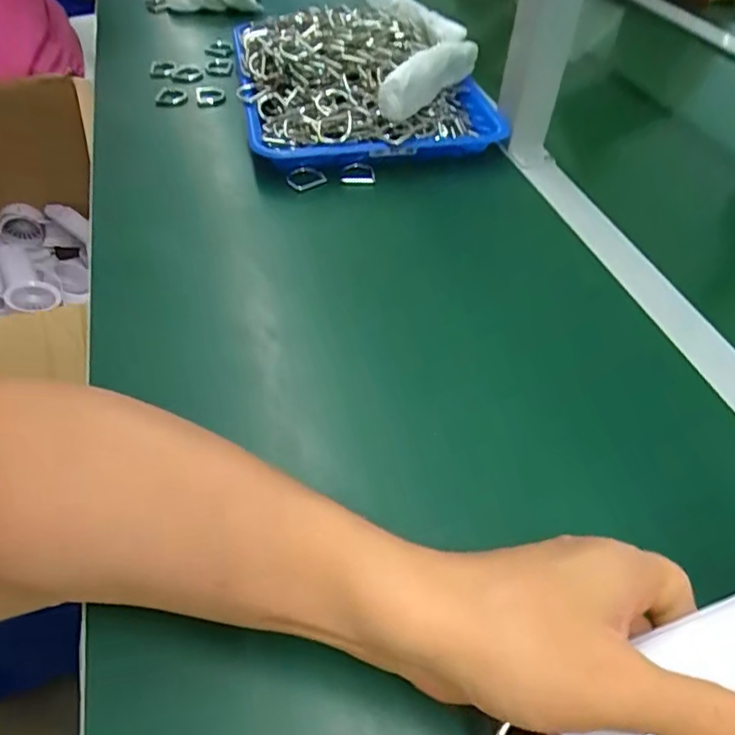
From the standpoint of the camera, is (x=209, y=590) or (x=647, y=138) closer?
(x=209, y=590)

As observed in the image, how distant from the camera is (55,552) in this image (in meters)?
0.249

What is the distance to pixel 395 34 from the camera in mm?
610

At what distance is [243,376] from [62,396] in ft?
1.502

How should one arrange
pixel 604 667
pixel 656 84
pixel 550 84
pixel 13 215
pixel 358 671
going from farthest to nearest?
pixel 656 84 → pixel 13 215 → pixel 550 84 → pixel 358 671 → pixel 604 667

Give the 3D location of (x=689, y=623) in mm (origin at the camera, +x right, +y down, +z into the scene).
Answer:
(125, 100, 222)

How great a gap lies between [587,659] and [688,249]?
1168 mm

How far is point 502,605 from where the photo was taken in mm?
201

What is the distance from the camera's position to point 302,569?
0.222 meters

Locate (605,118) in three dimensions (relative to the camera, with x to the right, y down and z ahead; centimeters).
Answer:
(46.6, -48.7, 111.6)

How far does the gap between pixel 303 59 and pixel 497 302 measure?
326 mm

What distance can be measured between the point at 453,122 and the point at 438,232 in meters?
0.106

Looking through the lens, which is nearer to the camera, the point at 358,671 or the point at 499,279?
the point at 358,671

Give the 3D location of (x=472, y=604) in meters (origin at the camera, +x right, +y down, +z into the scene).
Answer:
(0.037, 0.084, 0.202)

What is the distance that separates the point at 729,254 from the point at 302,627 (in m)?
0.919

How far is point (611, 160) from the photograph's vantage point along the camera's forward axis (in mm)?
1090

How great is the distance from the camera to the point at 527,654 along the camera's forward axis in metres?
0.188

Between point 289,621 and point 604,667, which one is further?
point 289,621

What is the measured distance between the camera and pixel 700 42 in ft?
3.170

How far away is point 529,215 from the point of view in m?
0.590

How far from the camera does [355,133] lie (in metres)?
0.516

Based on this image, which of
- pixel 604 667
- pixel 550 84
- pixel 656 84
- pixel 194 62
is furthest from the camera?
pixel 656 84

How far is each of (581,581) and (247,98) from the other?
53.9 centimetres
